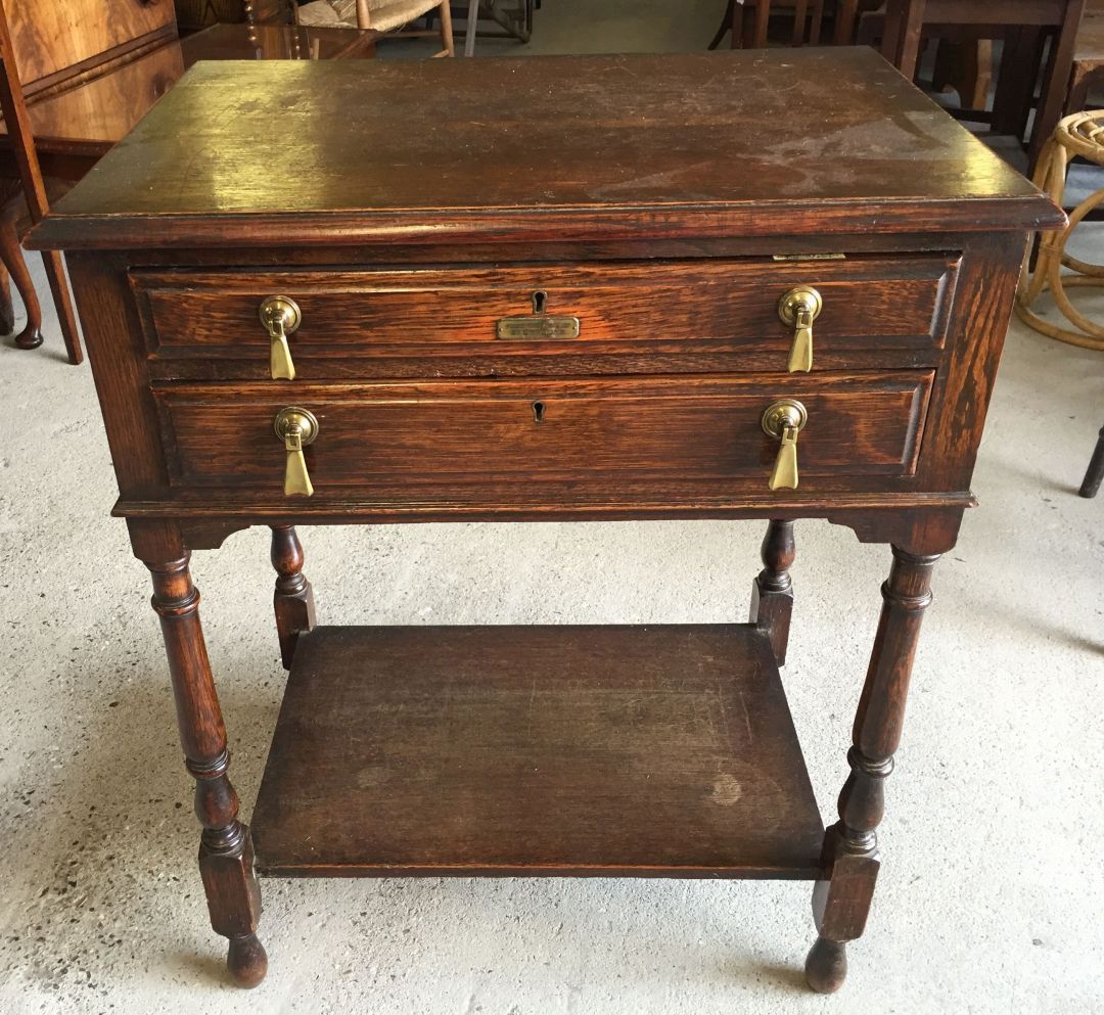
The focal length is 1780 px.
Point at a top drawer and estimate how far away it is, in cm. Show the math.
Pixel: (546, 315)
Endpoints: (148, 326), (943, 310)
Size in the image = √((943 - 148)² + (326 - 310)²) = 795 px
Real size ≈ 54.2 cm
Depth = focal length · real size / size in the image = 1780 · 54.2 / 795 = 121.4 cm
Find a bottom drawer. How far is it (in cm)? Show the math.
Pixel: (541, 426)
Endpoints: (166, 437), (922, 421)
Size in the image = √((922 - 166)² + (437 - 421)²) = 756 px
Real size ≈ 53.5 cm
Depth = focal length · real size / size in the image = 1780 · 53.5 / 756 = 126.0 cm
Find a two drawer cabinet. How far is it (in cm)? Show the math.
Pixel: (542, 405)
Endpoints: (155, 574), (1060, 219)
Size in the image = √((1060 - 155)² + (574 - 219)²) = 972 px
Real size ≈ 69.5 cm
Depth = focal length · real size / size in the image = 1780 · 69.5 / 972 = 127.3 cm
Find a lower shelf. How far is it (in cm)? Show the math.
Pixel: (536, 756)
Endpoints: (271, 752), (800, 756)
Size in the image = √((800 - 271)² + (756 - 752)²) = 529 px
Real size ≈ 47.4 cm
Depth = focal length · real size / size in the image = 1780 · 47.4 / 529 = 159.5 cm
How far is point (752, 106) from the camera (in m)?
1.376
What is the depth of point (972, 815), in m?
1.678
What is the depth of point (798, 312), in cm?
119.9
